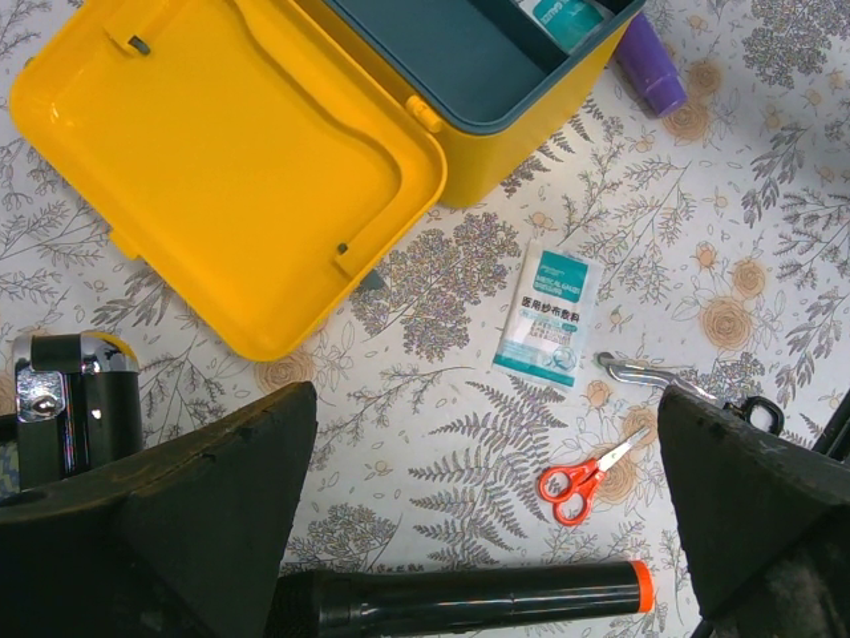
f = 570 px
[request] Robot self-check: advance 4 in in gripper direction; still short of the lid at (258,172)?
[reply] Yep.
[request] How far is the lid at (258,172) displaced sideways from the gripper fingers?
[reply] 5.2 in left.
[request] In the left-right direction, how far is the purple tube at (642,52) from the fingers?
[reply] 4.7 in right.
